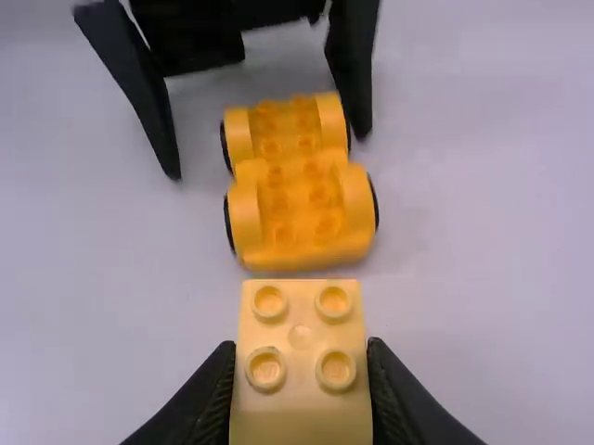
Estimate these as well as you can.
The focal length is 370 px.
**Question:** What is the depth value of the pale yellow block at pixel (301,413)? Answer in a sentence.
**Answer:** The distance between the lens and the pale yellow block at pixel (301,413) is 82 millimeters.

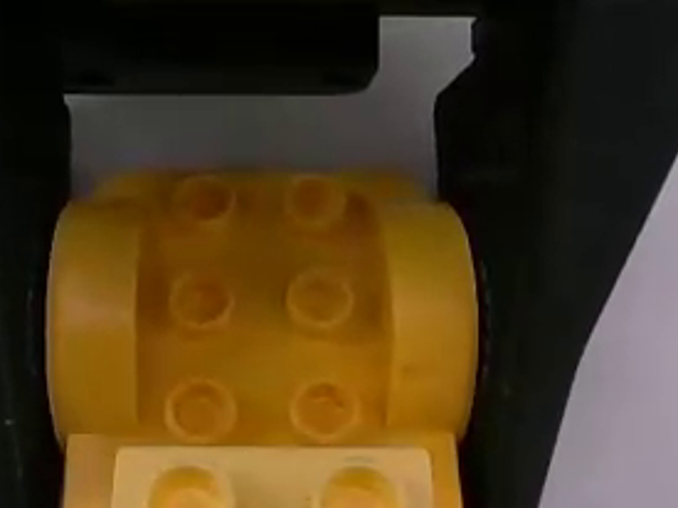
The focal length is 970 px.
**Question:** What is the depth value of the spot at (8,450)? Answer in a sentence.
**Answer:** The distance between the lens and the spot at (8,450) is 110 millimeters.

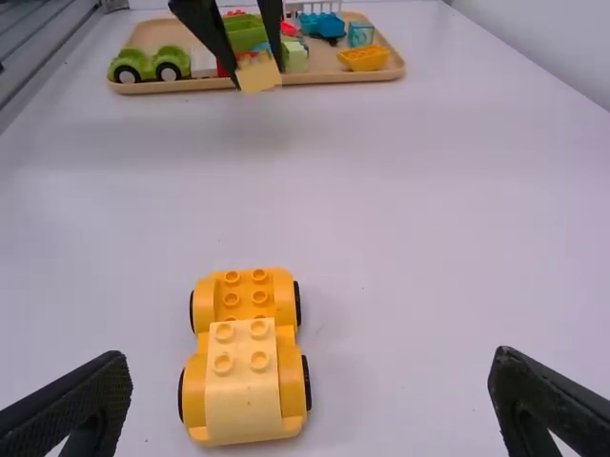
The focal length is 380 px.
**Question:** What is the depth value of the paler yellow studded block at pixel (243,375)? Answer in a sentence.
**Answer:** The distance between the lens and the paler yellow studded block at pixel (243,375) is 165 millimeters.

